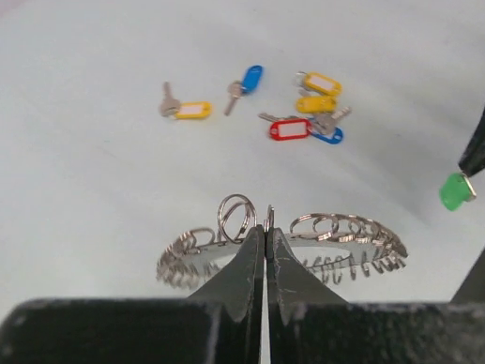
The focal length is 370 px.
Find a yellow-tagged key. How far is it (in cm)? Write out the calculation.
Position in the image: (192, 110)
Edge pixels: (178, 110), (211, 110)
Apparent size = 211 − 178 = 33 px
Actual size ≈ 4.1 cm
Depth = focal length × actual size ÷ apparent size = 370 × 4.1 ÷ 33 = 46.0 cm
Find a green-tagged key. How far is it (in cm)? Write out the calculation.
Position in the image: (457, 191)
Edge pixels: (440, 200), (469, 182)
Apparent size = √((469 − 440)² + (200 − 182)²) = 34 px
Actual size ≈ 2.8 cm
Depth = focal length × actual size ÷ apparent size = 370 × 2.8 ÷ 34 = 30.5 cm
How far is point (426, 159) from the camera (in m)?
0.402
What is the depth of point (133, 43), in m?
0.498
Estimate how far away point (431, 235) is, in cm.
36.6
